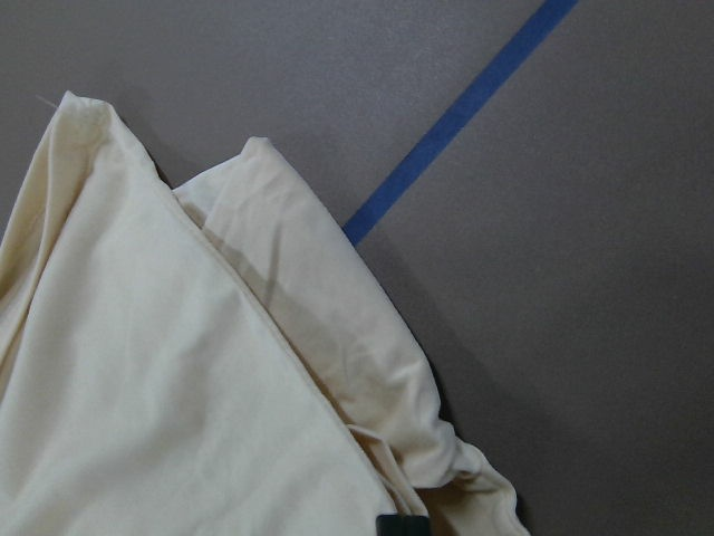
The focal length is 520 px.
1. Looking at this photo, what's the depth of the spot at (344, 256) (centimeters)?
The distance from the camera to the spot at (344, 256) is 20.6 centimeters.
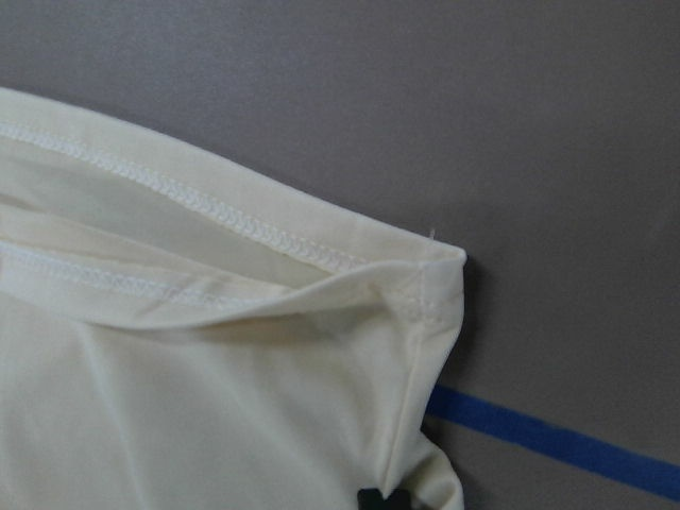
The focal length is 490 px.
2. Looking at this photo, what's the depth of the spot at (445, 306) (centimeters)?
The distance from the camera to the spot at (445, 306) is 15.3 centimeters.
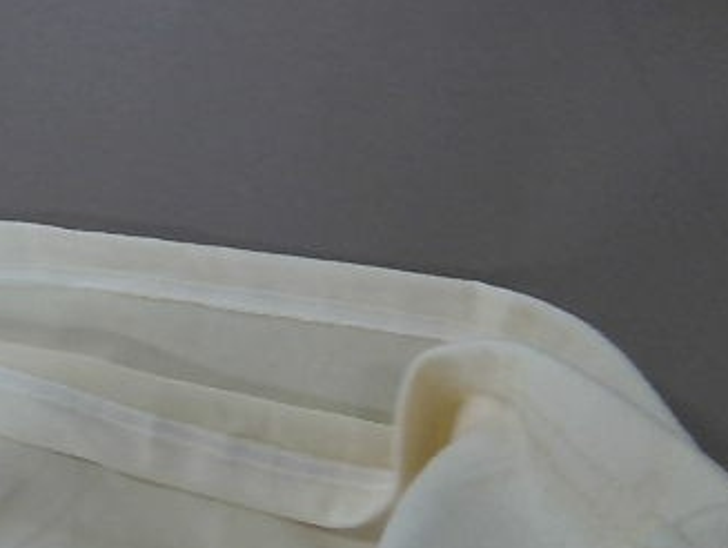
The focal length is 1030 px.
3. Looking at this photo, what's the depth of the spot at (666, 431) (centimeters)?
The distance from the camera to the spot at (666, 431) is 23.4 centimeters.
